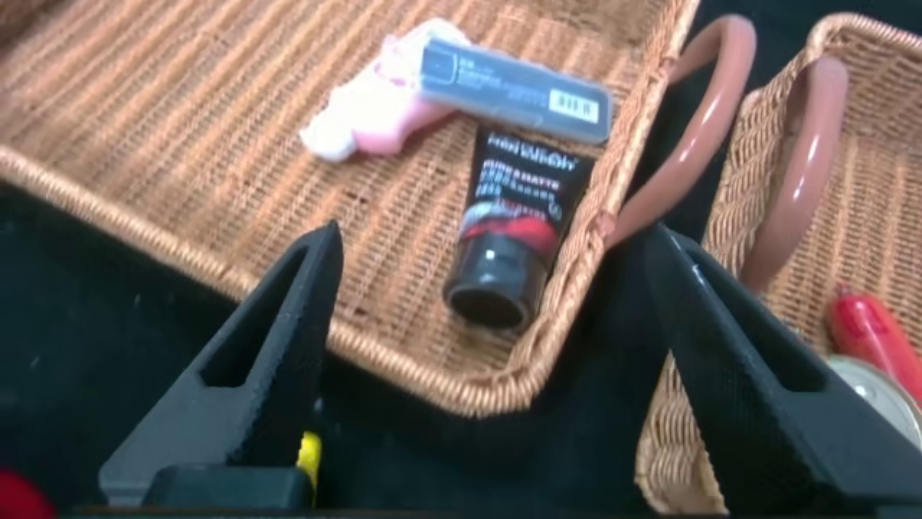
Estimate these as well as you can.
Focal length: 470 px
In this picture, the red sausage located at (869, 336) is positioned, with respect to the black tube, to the right.
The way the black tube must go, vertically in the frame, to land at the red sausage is down.
